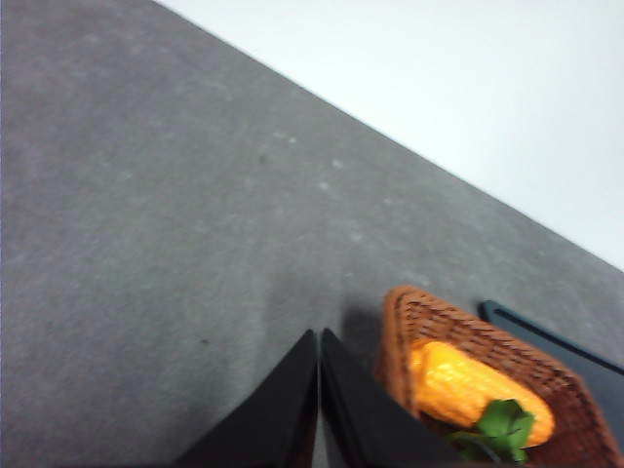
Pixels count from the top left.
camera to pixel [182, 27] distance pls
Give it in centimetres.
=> That's 63.8 centimeters.
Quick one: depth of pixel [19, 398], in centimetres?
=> 20.5 centimeters or so.
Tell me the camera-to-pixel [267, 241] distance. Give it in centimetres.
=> Roughly 38.5 centimeters from the viewpoint.
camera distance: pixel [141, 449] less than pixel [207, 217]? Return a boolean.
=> true
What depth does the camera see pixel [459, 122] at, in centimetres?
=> The camera is 75.7 centimeters from pixel [459, 122].
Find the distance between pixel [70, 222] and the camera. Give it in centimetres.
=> Estimated at 29.0 centimeters.
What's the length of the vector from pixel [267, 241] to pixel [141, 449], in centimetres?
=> approx 19.9 centimeters
